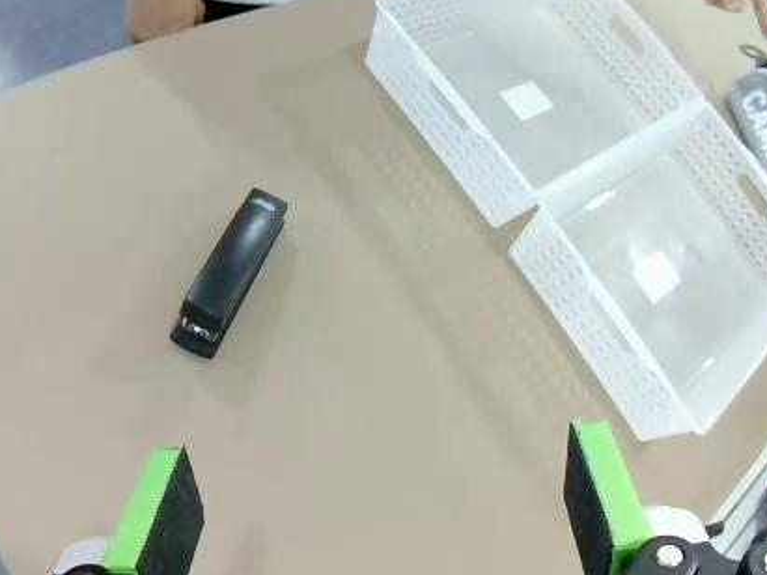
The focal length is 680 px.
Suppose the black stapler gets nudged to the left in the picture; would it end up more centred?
no

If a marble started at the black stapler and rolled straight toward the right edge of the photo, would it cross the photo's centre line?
yes

